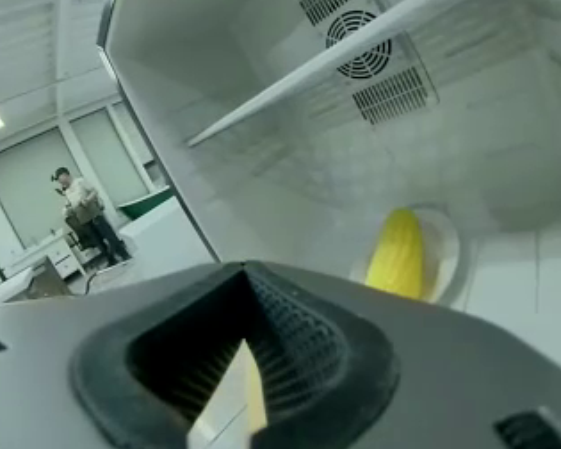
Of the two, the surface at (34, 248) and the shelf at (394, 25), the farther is the surface at (34, 248).
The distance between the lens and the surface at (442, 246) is 312 mm.
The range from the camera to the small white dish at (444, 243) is 314 mm.
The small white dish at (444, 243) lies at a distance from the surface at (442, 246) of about 6 mm.
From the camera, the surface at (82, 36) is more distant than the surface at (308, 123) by 1786 mm.
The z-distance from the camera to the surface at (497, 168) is 261 mm.
